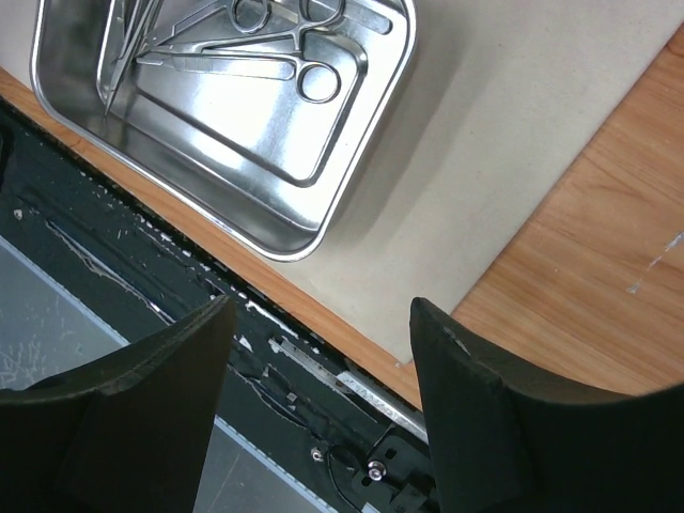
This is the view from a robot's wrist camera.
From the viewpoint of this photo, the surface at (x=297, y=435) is 0.334 m away.
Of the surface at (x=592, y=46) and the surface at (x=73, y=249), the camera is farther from the surface at (x=73, y=249).
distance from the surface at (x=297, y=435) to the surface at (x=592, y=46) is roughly 0.322 m
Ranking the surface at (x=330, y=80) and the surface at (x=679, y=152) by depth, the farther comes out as the surface at (x=330, y=80).
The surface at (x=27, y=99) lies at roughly 0.356 m from the camera.
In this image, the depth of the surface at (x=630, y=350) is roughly 0.232 m.
